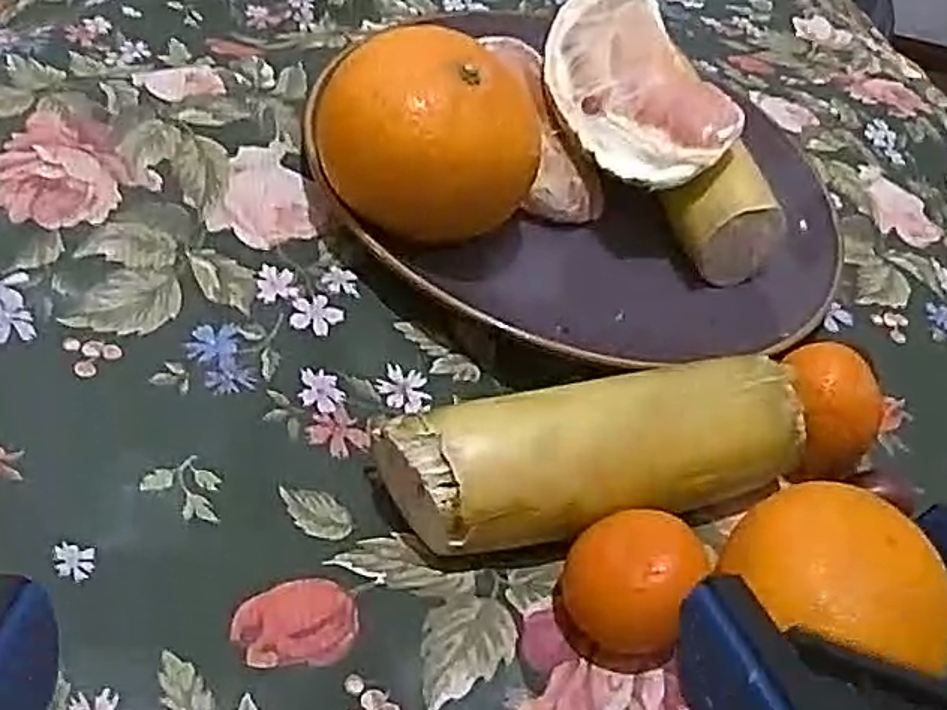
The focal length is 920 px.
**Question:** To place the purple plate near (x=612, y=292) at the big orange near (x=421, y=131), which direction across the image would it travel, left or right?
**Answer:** left

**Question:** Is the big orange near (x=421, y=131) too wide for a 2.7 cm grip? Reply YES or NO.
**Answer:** YES

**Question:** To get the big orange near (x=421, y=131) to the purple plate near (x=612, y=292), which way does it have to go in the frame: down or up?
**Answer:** down

